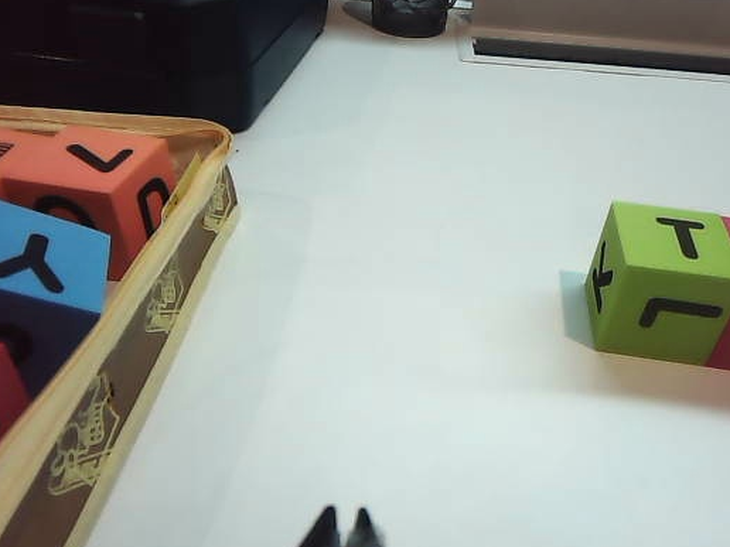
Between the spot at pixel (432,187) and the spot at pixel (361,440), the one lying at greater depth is the spot at pixel (432,187).
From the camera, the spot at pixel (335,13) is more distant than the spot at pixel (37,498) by 468 millimeters.
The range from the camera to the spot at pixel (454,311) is 311 millimeters.
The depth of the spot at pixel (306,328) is 298 millimeters.
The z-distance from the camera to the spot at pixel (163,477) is 237 millimeters.
